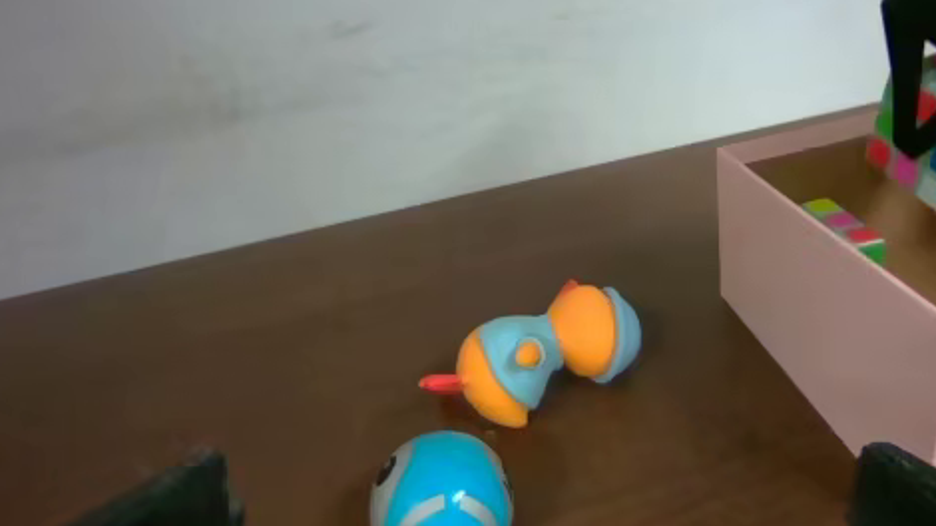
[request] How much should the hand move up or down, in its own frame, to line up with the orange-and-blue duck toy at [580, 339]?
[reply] down 12.2 cm
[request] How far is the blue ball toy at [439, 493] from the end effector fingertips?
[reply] roughly 17.1 cm
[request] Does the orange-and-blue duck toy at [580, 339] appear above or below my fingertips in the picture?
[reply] above
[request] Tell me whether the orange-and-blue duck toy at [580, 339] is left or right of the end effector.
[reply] right
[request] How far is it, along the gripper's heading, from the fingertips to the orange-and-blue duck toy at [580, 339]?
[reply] roughly 22.0 cm
